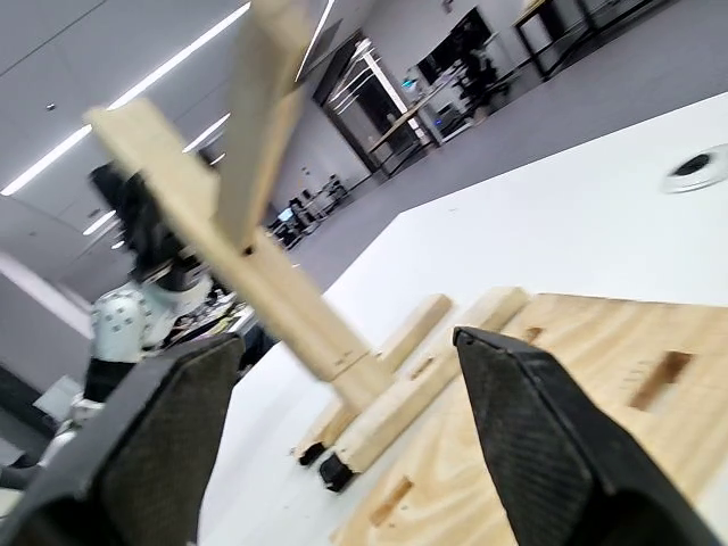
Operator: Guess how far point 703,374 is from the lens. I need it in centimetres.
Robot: 15.3
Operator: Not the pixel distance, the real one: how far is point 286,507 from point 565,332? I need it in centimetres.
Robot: 30.9
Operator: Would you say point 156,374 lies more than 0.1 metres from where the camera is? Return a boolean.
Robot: false
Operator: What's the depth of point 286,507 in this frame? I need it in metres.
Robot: 0.353
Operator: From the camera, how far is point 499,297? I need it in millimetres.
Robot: 310
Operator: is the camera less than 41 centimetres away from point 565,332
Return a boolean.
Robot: true
